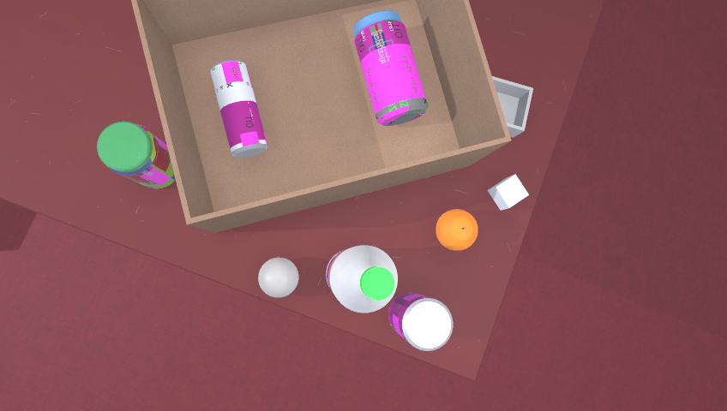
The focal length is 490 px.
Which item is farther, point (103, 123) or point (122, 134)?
point (103, 123)

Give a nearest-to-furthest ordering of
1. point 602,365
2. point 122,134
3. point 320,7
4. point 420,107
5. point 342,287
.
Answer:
point 342,287 < point 122,134 < point 420,107 < point 320,7 < point 602,365

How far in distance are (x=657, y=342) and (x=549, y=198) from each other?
54.4 cm

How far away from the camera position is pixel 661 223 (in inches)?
60.75

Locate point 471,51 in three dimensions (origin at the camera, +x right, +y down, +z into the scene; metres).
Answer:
(0.140, -0.201, 0.643)

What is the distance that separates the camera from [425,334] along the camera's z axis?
62.1 centimetres

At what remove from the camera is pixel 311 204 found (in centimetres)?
70.0

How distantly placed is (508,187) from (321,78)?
33.2 cm

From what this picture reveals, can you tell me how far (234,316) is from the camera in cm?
137.7

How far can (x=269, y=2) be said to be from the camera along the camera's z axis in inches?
27.81

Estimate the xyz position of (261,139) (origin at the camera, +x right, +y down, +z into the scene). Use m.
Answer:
(-0.145, -0.093, 0.703)

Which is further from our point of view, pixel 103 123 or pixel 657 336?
pixel 657 336

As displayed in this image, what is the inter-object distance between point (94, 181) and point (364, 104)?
41.4cm

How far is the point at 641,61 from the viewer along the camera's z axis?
5.242 feet

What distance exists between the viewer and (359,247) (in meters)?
0.56

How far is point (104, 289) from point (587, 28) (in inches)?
51.75

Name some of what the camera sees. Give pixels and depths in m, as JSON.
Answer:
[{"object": "bottle", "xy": [369, 281], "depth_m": 0.442}, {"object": "jar", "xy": [135, 154], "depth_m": 0.590}, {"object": "ball", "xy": [278, 277], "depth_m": 0.673}, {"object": "can", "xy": [238, 108], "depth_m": 0.694}]

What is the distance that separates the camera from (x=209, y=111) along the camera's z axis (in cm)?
74.2
